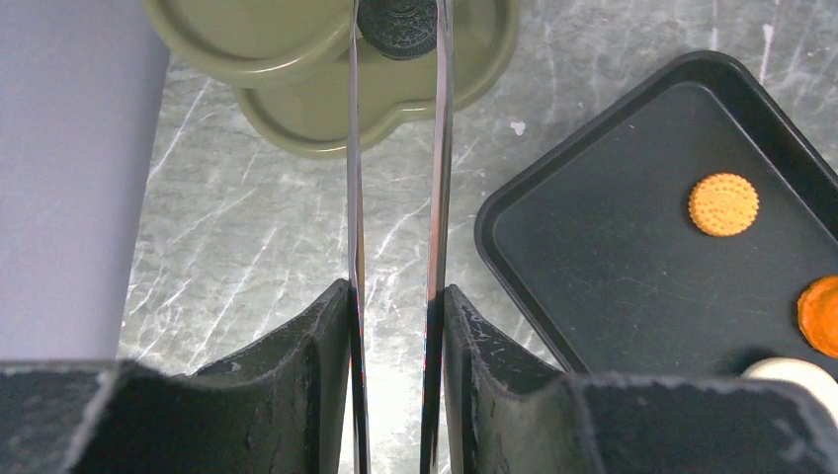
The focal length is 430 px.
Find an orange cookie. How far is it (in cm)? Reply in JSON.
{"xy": [722, 197], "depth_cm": 32.3}
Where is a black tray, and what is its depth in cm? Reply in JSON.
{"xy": [647, 296], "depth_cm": 34.0}
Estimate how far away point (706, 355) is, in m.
0.334
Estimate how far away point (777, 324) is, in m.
0.329
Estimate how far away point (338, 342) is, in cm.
9.7
